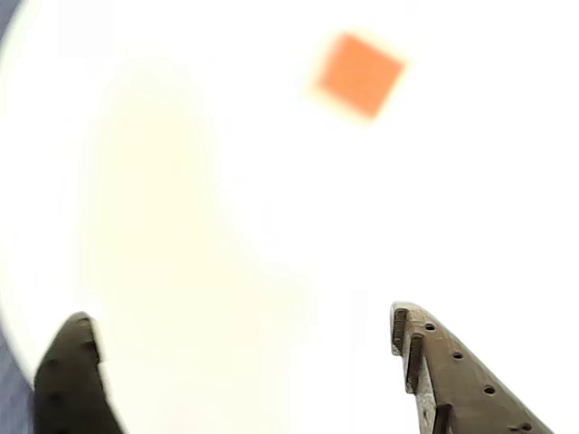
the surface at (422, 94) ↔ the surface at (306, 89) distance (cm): 4.0
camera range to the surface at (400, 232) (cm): 17.1
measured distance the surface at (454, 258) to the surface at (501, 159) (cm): 3.8
